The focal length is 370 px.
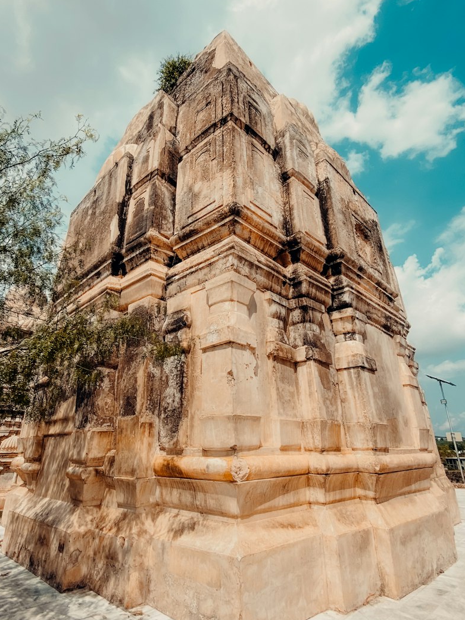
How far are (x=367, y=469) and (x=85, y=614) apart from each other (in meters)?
3.64

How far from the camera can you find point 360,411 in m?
5.33

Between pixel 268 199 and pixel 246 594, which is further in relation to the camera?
pixel 268 199

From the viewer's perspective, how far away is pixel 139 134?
309 inches

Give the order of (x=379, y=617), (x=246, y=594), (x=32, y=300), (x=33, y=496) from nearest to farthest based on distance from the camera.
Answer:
1. (x=246, y=594)
2. (x=379, y=617)
3. (x=32, y=300)
4. (x=33, y=496)

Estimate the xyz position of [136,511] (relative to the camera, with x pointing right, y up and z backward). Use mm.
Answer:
(-1144, -2390, -4414)

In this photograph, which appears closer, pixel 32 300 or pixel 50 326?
pixel 50 326

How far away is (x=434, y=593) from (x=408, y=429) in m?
2.53

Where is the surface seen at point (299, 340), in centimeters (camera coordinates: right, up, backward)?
(94, -43, -528)

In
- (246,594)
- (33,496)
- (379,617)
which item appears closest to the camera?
(246,594)

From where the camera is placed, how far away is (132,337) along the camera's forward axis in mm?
4966

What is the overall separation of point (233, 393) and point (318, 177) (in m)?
5.32

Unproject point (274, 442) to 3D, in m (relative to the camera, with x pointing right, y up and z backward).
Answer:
(0.49, -1.57, -4.44)

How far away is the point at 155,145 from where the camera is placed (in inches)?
262

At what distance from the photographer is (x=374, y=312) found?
269 inches

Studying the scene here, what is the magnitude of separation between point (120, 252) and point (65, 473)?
362 cm

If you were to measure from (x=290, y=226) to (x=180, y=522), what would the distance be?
449cm

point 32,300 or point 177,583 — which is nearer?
point 177,583

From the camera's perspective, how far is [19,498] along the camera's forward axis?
6.82 meters

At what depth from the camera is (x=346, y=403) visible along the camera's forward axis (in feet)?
17.9

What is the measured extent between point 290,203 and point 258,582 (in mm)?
5187

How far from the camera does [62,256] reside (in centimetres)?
636

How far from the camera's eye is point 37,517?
5.48 m
